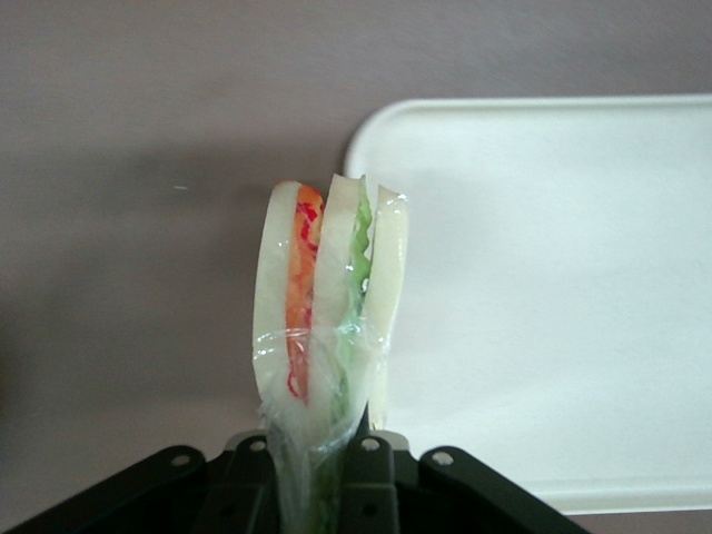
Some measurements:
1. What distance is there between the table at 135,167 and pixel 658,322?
31.1cm
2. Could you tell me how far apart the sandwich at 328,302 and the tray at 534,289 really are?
16.2cm
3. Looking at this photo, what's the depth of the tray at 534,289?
25.0cm
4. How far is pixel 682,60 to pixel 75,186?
31.0cm
